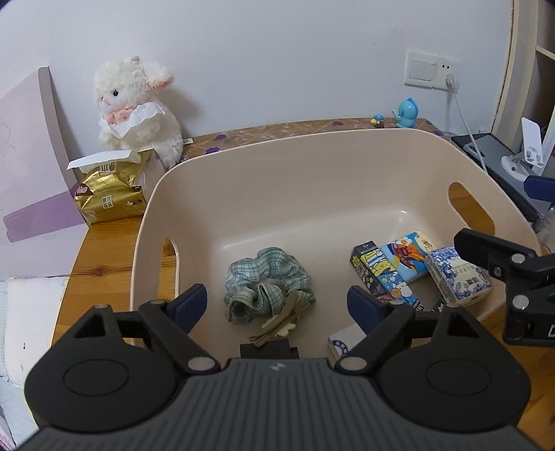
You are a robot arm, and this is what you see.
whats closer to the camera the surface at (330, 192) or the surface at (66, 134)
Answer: surface at (330, 192)
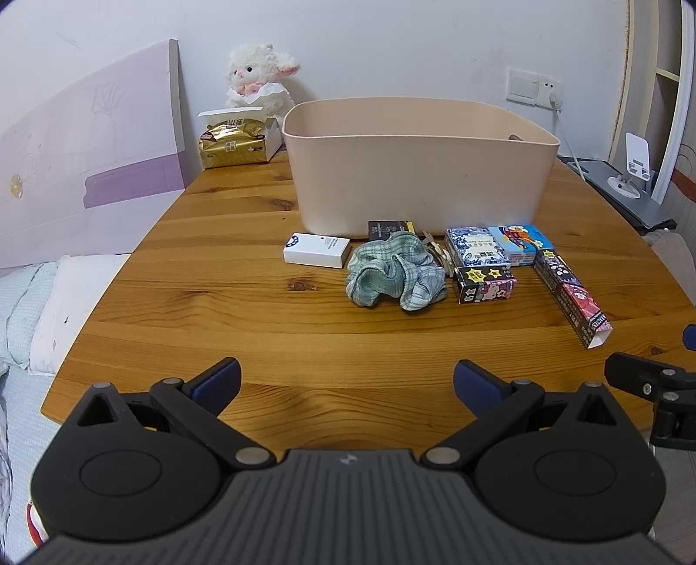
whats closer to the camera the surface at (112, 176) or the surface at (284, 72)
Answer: surface at (284, 72)
